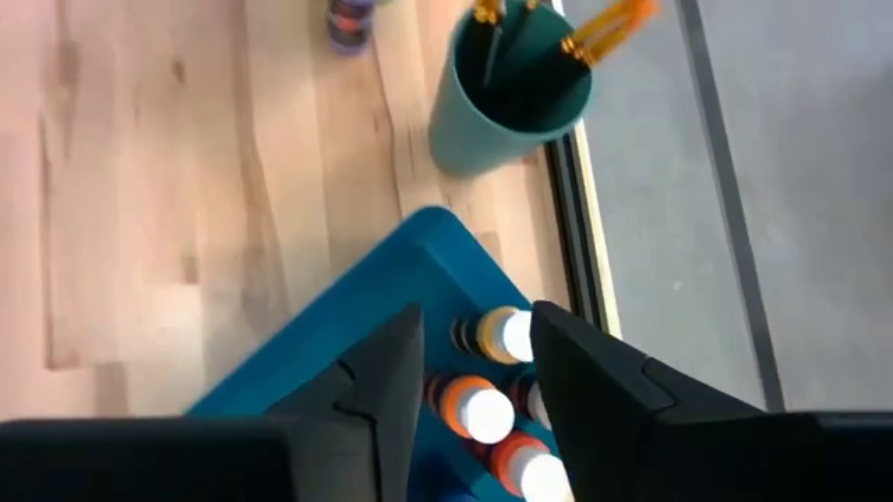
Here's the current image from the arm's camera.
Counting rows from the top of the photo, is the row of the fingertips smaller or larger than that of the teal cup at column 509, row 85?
Larger
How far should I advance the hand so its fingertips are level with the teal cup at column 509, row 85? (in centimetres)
22.2 centimetres
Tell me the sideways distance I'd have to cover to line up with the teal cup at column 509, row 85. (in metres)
Right 0.032 metres
